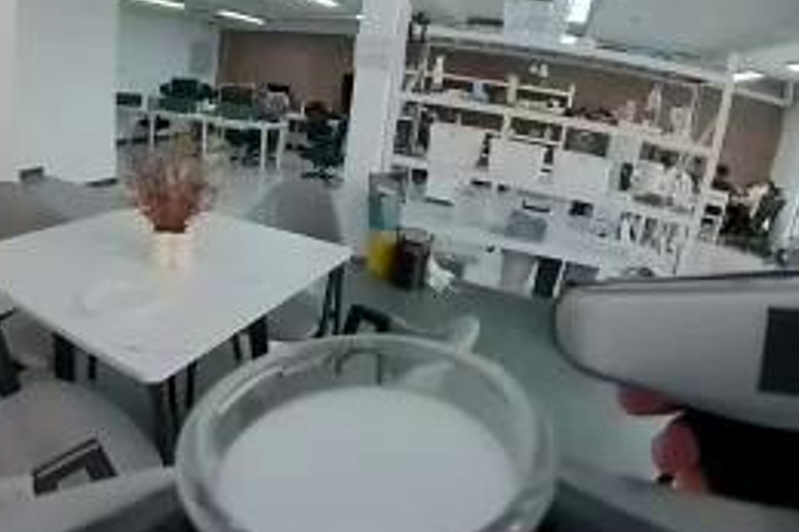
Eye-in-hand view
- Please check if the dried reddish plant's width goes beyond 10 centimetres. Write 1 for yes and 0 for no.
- 1
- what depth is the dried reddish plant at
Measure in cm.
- About 89.1 centimetres
